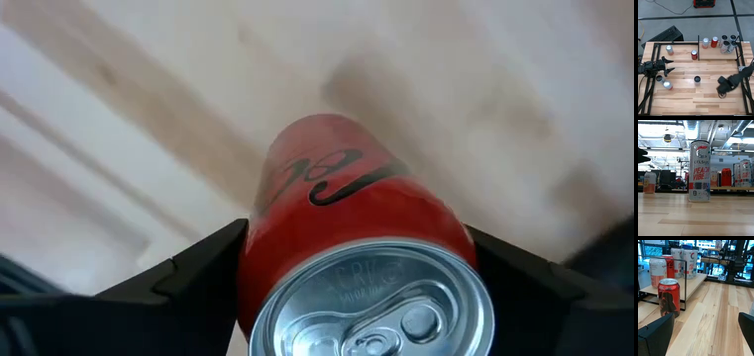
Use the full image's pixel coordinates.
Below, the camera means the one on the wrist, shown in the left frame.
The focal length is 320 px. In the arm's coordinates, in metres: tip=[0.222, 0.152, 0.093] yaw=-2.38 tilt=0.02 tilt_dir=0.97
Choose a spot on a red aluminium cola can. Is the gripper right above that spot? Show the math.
Red aluminium cola can: pixel (362, 267)
Going straight down, the gripper lands at: (351, 233)
Offset right in the picture ≈ -0.001 m
Offset up in the picture ≈ 0.015 m (as if seen from straight overhead; perspective puts the point's pixel below the landing spot)
Picture right, in the arm's axes = (cos(yaw), sin(yaw)) = (cos(-2.38), sin(-2.38)) = (-0.724, -0.690)
Picture up, in the arm's axes = (-sin(yaw), cos(yaw)) = (0.690, -0.724)
Move = offset right × picture right + offset up × picture up = -0.001 × (-0.724, -0.690) + 0.015 × (0.690, -0.724) = (0.011, -0.010) m
Target = tip + move = (0.222, 0.152) + (0.011, -0.010) = (0.233, 0.142) m
Distance to move = √(0.011² + (-0.010)²) = 0.015 m
Lined up (within 0.02 m)? 0.015 < 0.02, so yes
